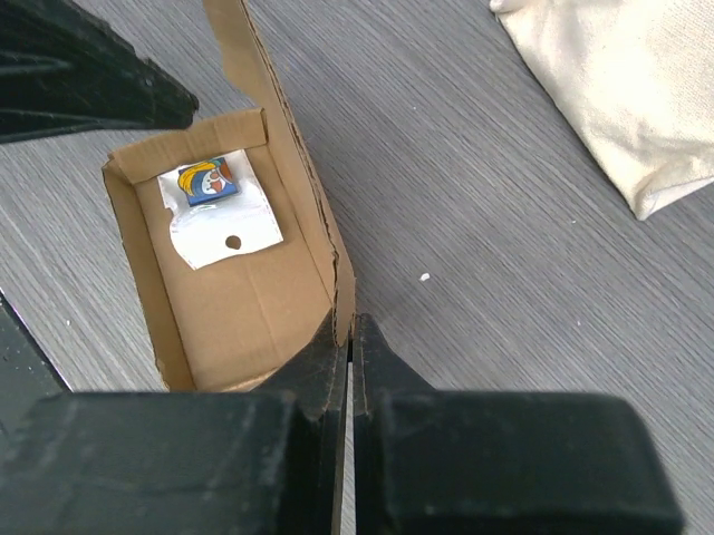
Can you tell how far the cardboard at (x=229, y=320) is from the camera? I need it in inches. 8.6 inches.
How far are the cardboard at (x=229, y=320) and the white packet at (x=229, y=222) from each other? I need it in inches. My estimate is 1.9 inches.
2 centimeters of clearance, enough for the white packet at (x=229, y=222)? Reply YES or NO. NO
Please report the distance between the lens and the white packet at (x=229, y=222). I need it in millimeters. I'd estimate 218 millimeters.
